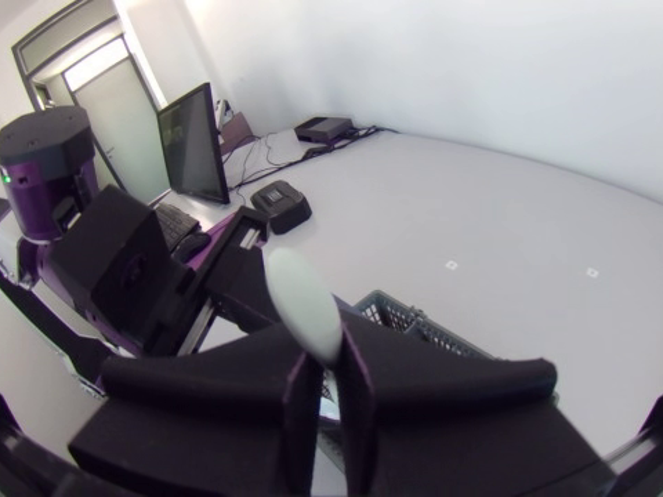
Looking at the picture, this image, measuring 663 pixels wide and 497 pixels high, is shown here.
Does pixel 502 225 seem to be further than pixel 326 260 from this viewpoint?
No

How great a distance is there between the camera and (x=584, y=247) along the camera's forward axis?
0.38 meters

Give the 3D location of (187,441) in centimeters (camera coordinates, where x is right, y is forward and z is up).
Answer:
(-2.1, 3.6, -2.8)

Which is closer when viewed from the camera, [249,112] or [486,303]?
[486,303]

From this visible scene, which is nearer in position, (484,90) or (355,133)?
(484,90)

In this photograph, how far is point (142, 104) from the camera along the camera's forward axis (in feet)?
10.34

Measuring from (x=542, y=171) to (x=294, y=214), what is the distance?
22.22 inches

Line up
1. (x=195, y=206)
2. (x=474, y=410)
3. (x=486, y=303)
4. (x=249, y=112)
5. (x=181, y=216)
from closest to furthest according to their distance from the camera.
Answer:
(x=474, y=410) → (x=486, y=303) → (x=181, y=216) → (x=195, y=206) → (x=249, y=112)

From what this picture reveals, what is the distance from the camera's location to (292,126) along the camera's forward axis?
1.58 meters

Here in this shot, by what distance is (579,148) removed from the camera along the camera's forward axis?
1.584ft

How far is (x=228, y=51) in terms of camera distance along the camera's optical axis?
1647 mm

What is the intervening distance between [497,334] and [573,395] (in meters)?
0.14

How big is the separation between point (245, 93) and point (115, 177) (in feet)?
8.97

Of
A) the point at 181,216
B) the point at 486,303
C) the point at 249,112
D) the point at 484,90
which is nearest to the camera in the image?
the point at 486,303

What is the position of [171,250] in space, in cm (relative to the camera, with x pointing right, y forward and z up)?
(-45.7, 82.0, -1.0)

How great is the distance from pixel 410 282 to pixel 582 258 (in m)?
0.28

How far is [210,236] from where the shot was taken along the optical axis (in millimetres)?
801

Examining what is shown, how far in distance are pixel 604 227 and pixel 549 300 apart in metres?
0.20

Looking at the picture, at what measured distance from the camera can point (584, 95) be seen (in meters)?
0.40

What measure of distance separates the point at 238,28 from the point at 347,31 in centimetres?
91.4

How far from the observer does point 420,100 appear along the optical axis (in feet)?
2.60

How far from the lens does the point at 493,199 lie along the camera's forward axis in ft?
1.81

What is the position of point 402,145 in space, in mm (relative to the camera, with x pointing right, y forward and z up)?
(206, 858, 296)
